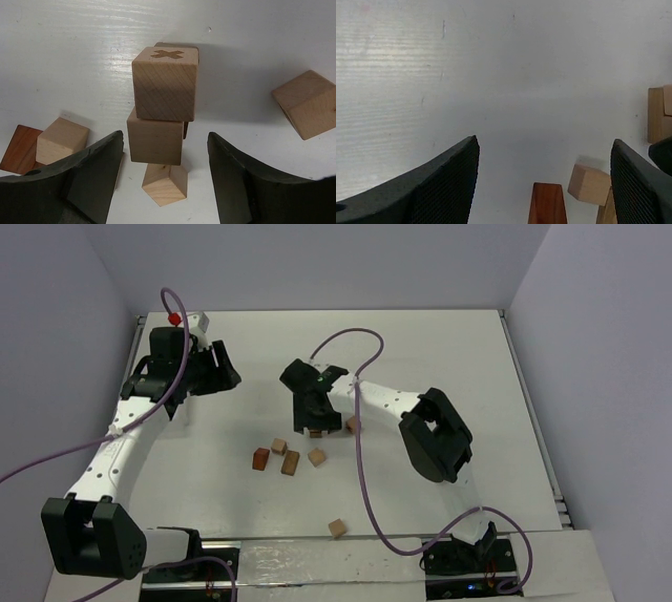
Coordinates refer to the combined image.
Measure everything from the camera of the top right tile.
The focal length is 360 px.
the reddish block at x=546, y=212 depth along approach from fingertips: 4.9 centimeters
